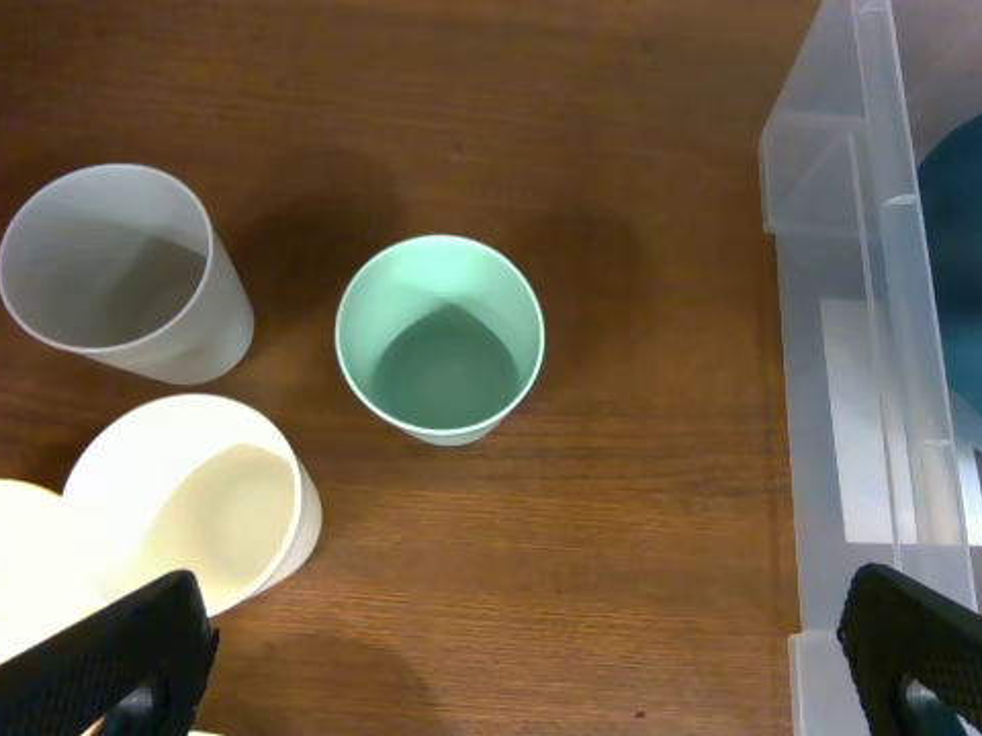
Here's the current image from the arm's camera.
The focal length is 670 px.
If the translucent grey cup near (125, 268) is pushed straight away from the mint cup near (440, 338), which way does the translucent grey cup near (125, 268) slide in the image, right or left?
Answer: Left.
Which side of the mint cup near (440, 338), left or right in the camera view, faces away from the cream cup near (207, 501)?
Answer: Right.
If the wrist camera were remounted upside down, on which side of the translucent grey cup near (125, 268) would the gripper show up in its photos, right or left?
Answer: Left.
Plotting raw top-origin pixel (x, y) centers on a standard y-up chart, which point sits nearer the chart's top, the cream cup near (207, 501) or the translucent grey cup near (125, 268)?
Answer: The cream cup.
